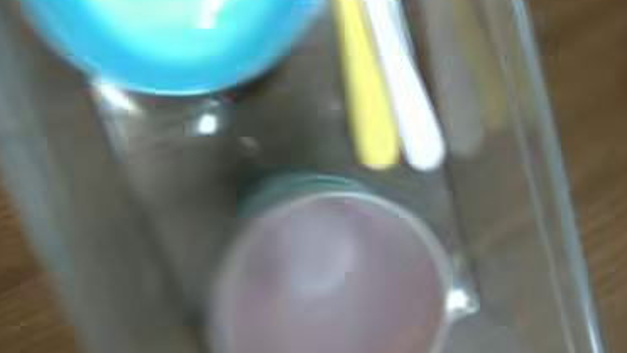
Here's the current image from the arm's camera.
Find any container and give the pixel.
(543, 232)
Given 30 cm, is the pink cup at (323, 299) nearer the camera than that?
Yes.
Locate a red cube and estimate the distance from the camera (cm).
I can't answer that: there isn't a red cube in the photo.
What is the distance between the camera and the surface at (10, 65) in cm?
Roughly 26.9 cm.
